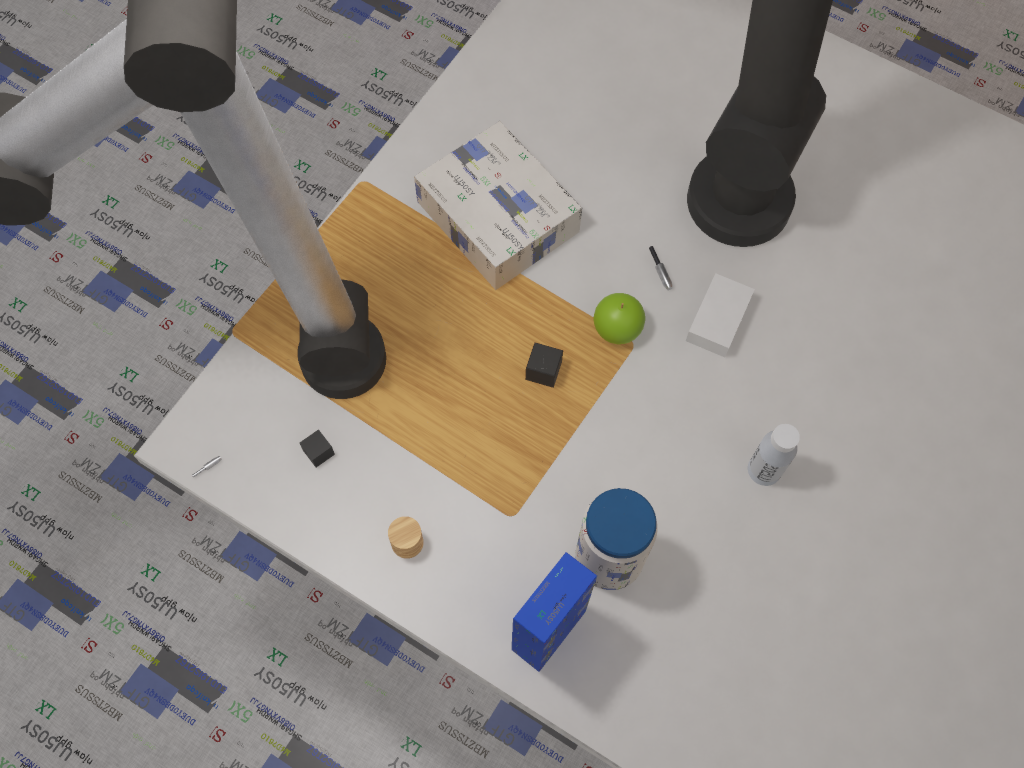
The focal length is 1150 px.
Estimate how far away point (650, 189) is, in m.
1.56
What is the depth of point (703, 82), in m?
1.64
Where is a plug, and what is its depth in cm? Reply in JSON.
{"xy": [661, 270], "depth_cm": 150.2}
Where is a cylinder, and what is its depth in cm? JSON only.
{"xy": [405, 537], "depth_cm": 132.3}
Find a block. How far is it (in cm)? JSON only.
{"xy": [544, 365], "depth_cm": 141.8}
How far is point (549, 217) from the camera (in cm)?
147.3
